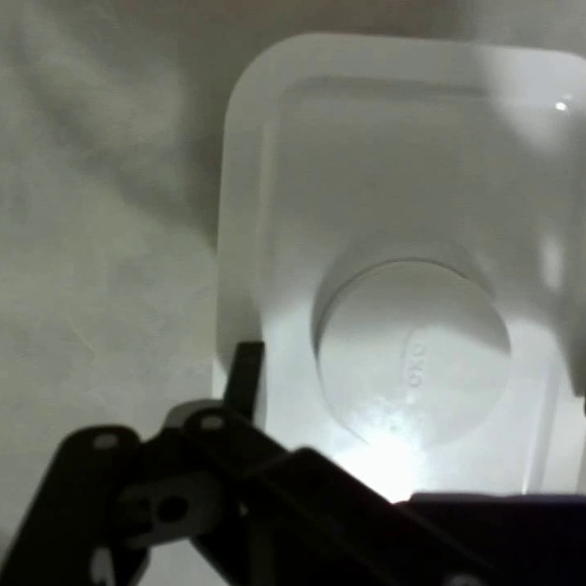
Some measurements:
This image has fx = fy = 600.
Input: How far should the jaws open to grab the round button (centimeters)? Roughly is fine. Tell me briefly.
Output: The round button is approximately 5 centimeters in width.
